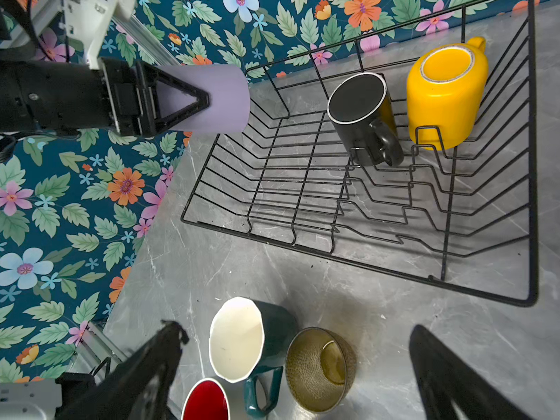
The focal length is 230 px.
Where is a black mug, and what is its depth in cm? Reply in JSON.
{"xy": [358, 104], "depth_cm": 30.5}
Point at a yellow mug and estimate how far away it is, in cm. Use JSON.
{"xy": [449, 73], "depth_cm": 25.8}
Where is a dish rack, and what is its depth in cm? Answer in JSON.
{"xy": [435, 221], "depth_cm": 32.0}
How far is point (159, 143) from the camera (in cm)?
76.8
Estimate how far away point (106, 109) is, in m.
0.235
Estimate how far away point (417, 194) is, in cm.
34.5
